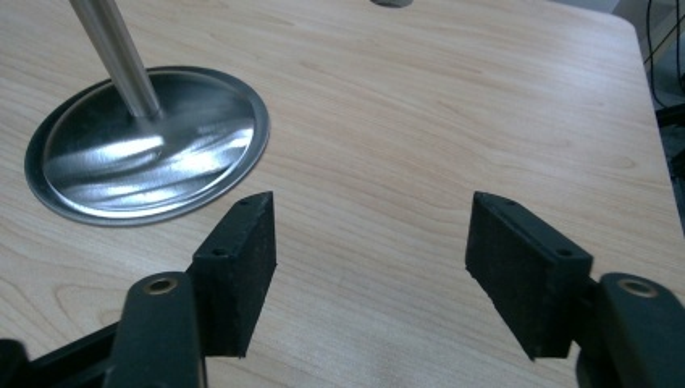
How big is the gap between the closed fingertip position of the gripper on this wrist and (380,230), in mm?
83

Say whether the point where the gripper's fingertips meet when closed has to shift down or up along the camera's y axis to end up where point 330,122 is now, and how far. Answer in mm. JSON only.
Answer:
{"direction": "up", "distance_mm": 57}

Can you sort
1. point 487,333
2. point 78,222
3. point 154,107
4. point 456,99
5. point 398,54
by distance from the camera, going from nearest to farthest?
1. point 487,333
2. point 78,222
3. point 154,107
4. point 456,99
5. point 398,54

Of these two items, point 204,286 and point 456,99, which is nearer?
point 204,286

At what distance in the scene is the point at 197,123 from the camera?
0.226m

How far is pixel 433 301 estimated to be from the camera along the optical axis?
171mm

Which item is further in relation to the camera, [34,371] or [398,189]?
[398,189]

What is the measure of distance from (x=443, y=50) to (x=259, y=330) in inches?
10.79

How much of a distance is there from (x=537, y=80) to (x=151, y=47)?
32.3 centimetres

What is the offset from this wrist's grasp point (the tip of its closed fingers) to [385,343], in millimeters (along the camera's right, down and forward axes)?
(11, 61, 45)

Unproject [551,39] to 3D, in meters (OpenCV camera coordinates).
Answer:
(0.201, -0.148, 0.334)

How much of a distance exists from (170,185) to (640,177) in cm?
29.5

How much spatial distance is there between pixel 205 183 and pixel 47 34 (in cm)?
23.1

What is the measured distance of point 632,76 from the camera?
30.1cm

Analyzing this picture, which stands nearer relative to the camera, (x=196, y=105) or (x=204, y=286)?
(x=204, y=286)

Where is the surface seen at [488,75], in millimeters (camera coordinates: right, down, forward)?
(122, -99, 291)

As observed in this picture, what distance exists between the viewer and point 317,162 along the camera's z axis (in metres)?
0.222

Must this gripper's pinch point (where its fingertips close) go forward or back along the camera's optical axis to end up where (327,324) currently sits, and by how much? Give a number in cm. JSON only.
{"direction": "forward", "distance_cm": 4.9}

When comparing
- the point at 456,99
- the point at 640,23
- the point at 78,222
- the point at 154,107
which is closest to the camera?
the point at 78,222

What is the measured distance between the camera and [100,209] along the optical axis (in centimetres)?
18.8

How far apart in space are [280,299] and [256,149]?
98mm

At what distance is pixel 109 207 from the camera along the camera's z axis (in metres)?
0.189

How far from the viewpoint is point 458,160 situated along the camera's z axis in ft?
0.751

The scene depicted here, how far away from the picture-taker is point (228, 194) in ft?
0.665

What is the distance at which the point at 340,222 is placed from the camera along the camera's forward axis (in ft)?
0.641

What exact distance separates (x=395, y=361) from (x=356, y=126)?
0.151 metres

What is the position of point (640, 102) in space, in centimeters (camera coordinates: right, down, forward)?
(23.9, -7.3, 27.9)
